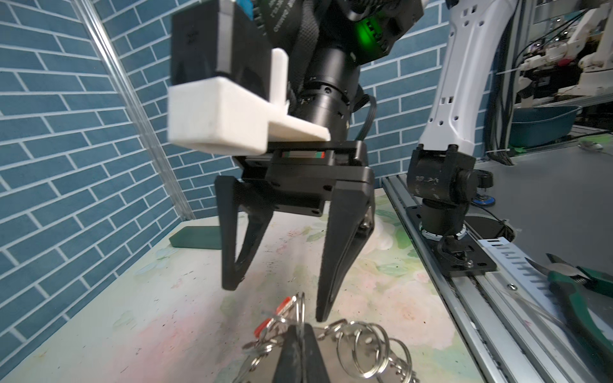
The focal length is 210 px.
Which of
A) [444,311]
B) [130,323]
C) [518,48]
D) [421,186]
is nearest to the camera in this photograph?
[444,311]

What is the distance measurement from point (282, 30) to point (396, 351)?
1.015 feet

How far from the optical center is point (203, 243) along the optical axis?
0.556 m

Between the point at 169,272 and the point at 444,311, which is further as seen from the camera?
the point at 169,272

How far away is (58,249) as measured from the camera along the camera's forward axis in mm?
467

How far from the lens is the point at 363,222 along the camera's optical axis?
0.462 ft

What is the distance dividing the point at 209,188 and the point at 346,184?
29.38 inches

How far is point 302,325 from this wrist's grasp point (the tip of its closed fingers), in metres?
0.005

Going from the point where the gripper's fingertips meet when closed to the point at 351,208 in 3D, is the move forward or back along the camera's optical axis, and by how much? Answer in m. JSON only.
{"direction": "forward", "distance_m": 0.025}

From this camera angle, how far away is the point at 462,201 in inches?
12.14

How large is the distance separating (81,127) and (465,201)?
0.844 meters

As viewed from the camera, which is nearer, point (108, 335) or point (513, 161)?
point (108, 335)

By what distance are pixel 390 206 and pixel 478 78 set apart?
28.6 centimetres

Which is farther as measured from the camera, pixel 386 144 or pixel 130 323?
pixel 386 144

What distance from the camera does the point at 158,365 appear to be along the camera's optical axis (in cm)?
31.0

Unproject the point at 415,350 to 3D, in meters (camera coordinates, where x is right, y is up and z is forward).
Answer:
(0.136, -0.151, 0.248)

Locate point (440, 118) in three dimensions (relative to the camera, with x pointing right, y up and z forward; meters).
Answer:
(0.200, 0.119, 0.302)

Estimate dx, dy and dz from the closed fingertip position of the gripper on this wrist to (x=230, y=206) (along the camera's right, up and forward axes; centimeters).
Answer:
(-4.4, 5.2, 4.7)

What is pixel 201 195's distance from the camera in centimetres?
79.3

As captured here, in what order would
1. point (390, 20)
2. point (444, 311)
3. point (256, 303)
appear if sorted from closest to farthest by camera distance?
1. point (390, 20)
2. point (444, 311)
3. point (256, 303)

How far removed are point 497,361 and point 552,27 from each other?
64.8 centimetres

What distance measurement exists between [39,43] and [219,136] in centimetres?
77.7

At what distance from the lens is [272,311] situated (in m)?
0.342

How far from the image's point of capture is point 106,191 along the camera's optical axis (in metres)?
0.578

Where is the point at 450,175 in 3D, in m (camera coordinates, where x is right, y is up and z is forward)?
(0.208, 0.043, 0.291)

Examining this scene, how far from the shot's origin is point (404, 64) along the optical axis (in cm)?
53.8

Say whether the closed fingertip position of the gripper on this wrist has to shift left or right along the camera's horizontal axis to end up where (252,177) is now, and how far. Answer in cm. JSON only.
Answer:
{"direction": "left", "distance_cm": 3.3}
